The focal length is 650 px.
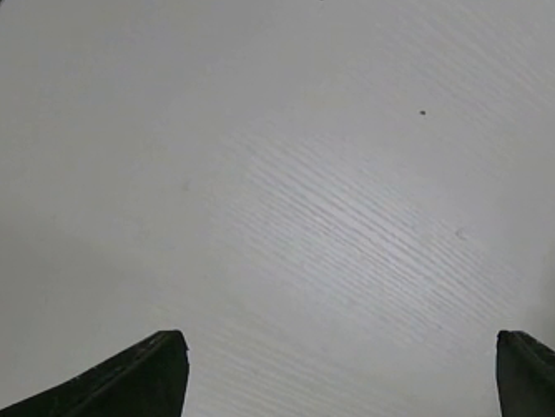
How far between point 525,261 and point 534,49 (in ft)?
0.411

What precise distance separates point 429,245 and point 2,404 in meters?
0.226

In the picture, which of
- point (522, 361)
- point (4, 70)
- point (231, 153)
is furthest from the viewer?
point (231, 153)

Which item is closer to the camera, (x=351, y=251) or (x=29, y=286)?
(x=29, y=286)

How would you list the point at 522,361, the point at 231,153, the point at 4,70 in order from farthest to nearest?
the point at 231,153
the point at 4,70
the point at 522,361

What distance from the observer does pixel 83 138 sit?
12.16 inches

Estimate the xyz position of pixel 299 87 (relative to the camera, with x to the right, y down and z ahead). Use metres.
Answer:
(0.012, -0.060, 0.336)

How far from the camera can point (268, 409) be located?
0.334 m

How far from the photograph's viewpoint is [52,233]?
0.306 m

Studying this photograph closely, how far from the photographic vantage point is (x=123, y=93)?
0.313m

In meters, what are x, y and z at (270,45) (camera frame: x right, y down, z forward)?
(-0.003, -0.079, 0.331)

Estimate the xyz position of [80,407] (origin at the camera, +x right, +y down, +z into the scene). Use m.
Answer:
(-0.029, 0.030, 0.099)

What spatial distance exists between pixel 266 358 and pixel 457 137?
0.161m

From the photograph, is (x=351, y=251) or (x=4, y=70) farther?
(x=351, y=251)

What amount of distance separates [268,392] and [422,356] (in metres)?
0.092

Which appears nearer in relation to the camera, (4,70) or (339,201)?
(4,70)

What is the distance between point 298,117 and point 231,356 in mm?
125

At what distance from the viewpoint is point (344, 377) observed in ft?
1.133

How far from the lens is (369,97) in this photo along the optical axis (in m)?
0.346

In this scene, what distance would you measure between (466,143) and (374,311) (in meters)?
0.108

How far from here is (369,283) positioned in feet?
1.143

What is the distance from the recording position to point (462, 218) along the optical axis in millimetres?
363

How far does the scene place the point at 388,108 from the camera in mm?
349
